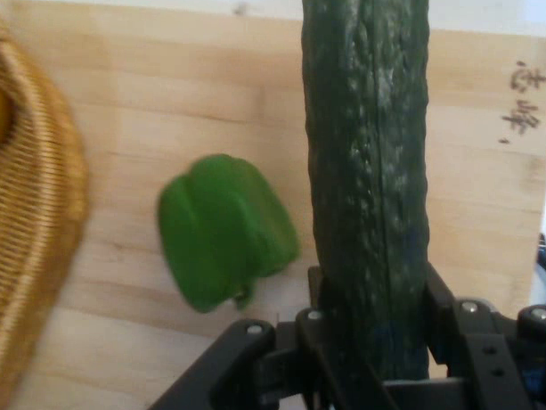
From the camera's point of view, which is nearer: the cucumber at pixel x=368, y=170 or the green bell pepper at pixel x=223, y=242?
the cucumber
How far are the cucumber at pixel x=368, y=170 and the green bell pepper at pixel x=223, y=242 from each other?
approx. 6.1 in
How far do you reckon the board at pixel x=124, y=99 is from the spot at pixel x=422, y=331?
approx. 10.6 in
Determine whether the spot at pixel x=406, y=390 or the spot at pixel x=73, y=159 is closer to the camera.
the spot at pixel x=406, y=390
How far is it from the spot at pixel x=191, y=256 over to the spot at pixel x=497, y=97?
approx. 7.8 in
